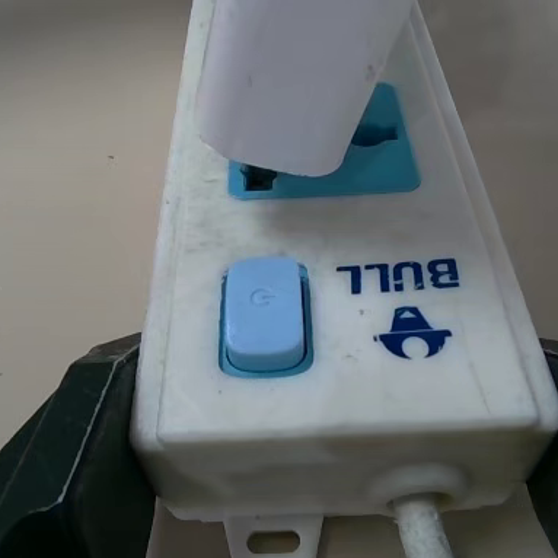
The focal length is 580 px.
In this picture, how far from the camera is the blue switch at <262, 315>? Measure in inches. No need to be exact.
3 inches
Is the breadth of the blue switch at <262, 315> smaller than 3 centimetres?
Yes
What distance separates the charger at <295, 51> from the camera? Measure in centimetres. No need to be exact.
7 centimetres
